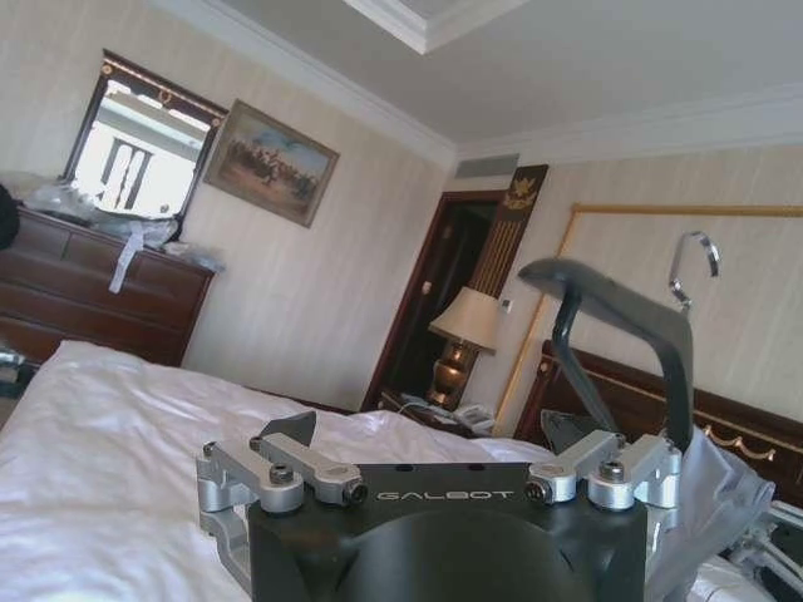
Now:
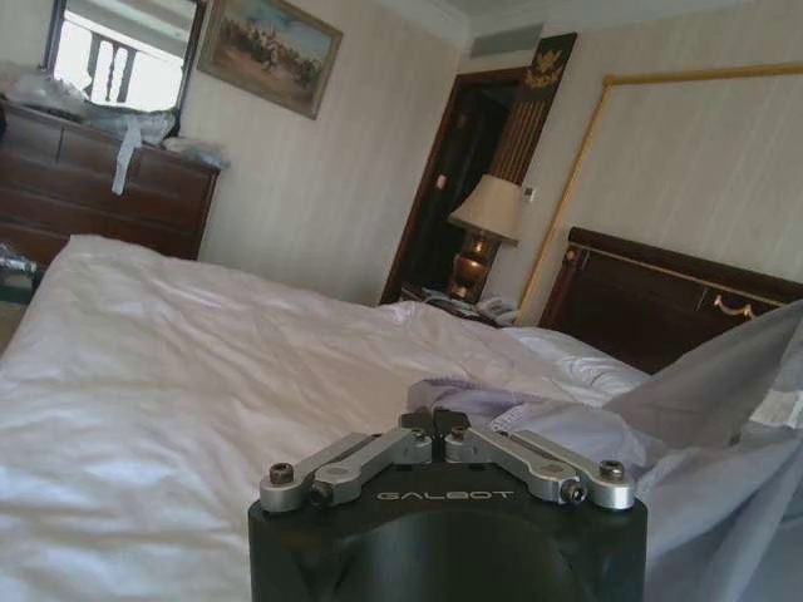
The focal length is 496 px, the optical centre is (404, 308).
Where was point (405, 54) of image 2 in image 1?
[396, 173]
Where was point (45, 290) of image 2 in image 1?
[27, 402]
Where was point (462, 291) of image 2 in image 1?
[441, 397]
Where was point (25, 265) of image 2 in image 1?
[13, 357]
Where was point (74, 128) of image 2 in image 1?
[82, 232]
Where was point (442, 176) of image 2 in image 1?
[427, 282]
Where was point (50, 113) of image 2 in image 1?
[62, 218]
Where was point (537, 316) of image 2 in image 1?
[513, 426]
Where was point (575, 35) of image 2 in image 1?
[547, 167]
